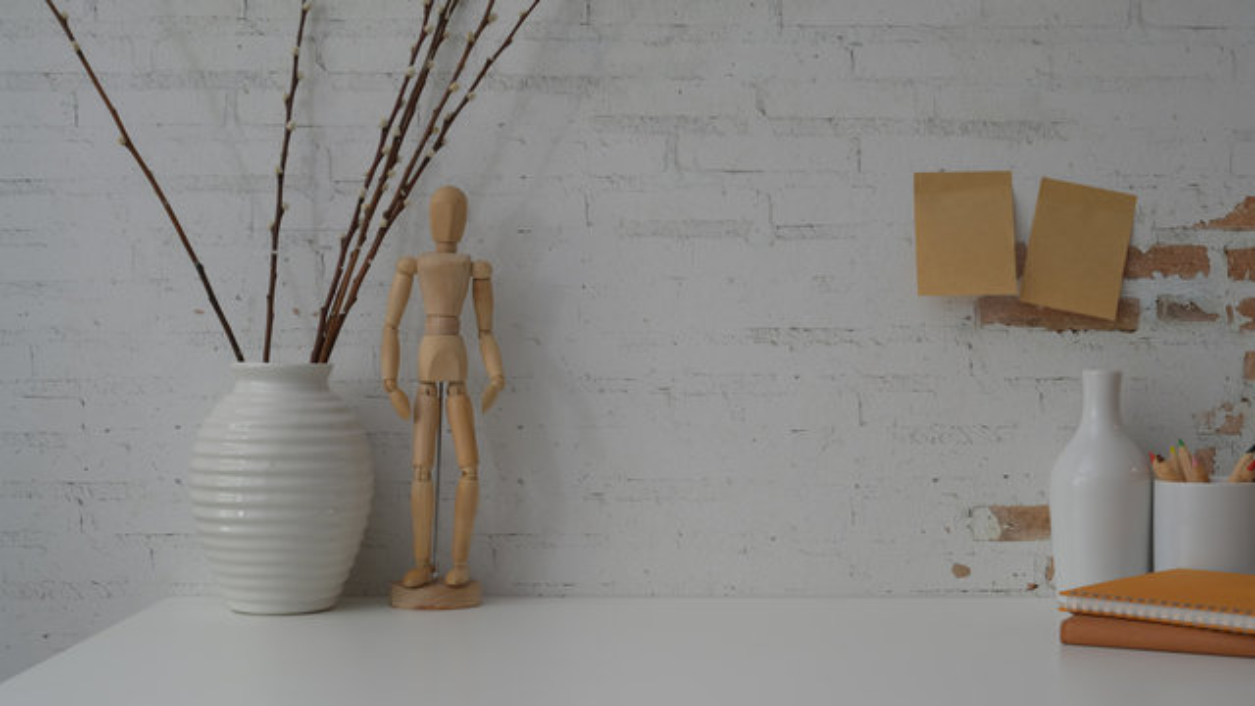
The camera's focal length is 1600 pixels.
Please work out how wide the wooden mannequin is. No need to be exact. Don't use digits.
nine centimetres
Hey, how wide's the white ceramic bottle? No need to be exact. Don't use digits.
seven centimetres
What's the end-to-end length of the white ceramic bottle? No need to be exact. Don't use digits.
sixteen centimetres
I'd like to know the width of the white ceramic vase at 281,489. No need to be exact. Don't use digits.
thirteen centimetres
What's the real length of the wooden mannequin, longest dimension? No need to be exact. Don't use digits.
thirty-two centimetres
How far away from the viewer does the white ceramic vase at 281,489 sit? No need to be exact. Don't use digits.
one hundred fifteen centimetres
